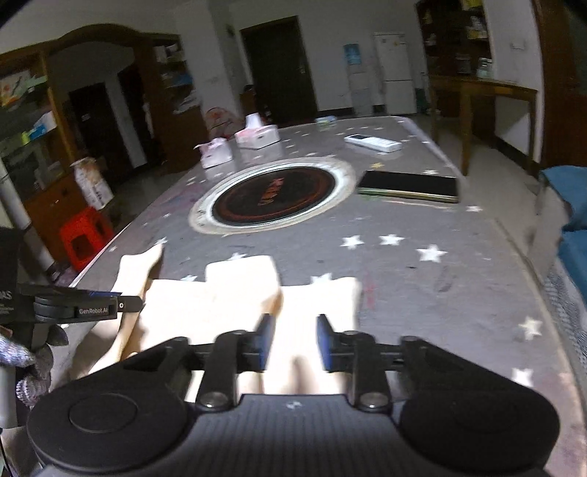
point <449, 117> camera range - 131.6 inches
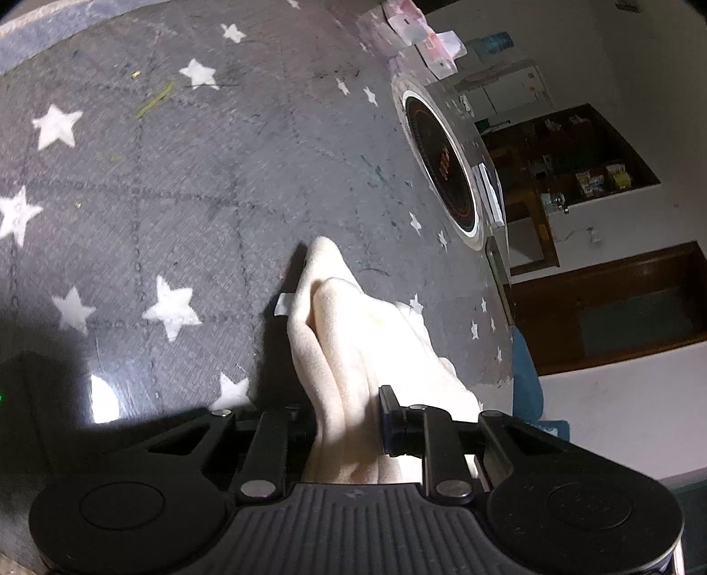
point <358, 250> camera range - 9.1 inches
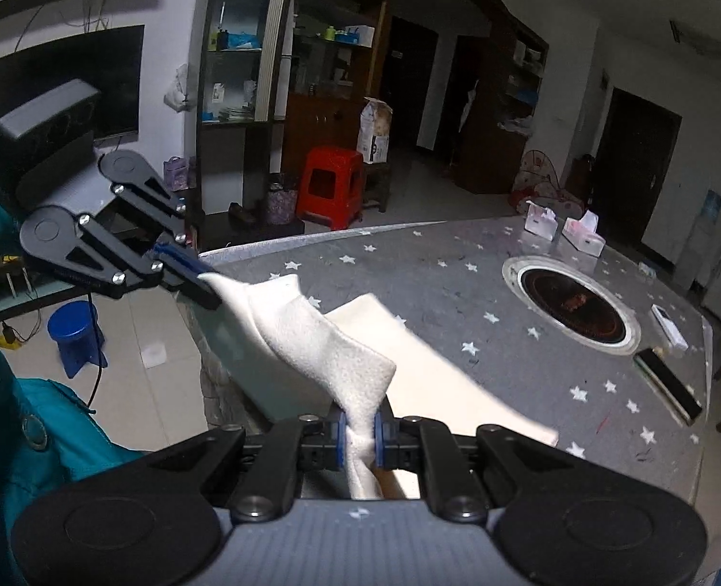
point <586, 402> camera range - 14.4 inches
